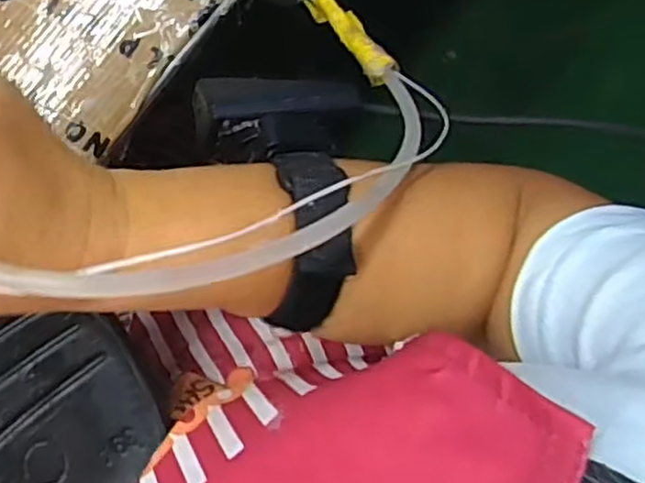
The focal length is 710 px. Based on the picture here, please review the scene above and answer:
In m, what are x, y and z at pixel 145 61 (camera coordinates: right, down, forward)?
(-0.097, -0.098, 0.373)

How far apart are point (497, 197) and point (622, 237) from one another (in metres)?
0.048

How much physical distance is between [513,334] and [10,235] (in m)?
0.188

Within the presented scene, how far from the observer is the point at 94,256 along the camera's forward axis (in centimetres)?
22.4

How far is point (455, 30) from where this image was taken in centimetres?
124.4

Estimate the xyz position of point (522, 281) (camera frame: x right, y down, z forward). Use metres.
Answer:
(0.069, 0.012, 0.291)

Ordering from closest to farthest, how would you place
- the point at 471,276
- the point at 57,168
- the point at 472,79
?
the point at 57,168 < the point at 471,276 < the point at 472,79

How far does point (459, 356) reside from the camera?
9.70 inches

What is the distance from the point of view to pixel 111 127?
37.0 centimetres

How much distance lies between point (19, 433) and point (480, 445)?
0.635 feet

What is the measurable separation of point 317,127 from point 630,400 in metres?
0.144

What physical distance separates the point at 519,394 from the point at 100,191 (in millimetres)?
139

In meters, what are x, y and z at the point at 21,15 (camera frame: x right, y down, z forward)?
(-0.166, -0.124, 0.355)

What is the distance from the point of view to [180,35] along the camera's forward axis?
0.377 metres

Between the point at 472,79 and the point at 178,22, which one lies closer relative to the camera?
the point at 178,22

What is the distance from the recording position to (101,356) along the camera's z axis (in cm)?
30.8

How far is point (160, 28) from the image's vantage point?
1.228 feet

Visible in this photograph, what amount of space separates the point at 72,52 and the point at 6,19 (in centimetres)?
4.2

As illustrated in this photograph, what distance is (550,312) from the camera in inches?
11.07

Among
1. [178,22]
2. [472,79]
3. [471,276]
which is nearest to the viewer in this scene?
[471,276]

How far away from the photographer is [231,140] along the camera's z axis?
0.309 meters
